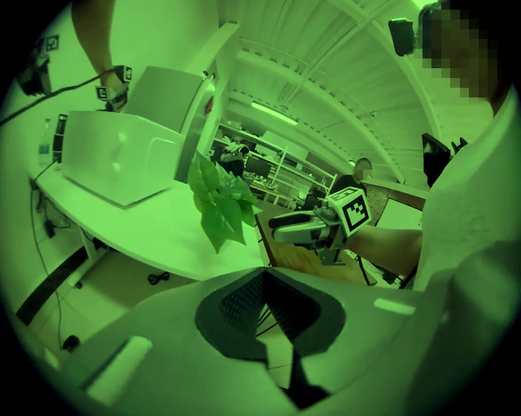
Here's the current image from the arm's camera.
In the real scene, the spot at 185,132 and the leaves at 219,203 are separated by 82.7 cm, point to point.
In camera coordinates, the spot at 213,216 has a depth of 17.9 cm.
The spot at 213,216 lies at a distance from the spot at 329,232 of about 20.6 cm.
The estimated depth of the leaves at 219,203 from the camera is 18.6 cm.
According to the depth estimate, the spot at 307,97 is 202.0 cm from the camera.
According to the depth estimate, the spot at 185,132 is 67.0 cm from the camera.
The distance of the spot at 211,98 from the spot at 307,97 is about 231.7 cm.
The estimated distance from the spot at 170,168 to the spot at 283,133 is 384.4 cm.
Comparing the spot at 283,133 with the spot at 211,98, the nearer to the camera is the spot at 211,98.
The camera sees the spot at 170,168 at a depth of 43.8 cm.
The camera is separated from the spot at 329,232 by 21.8 cm.
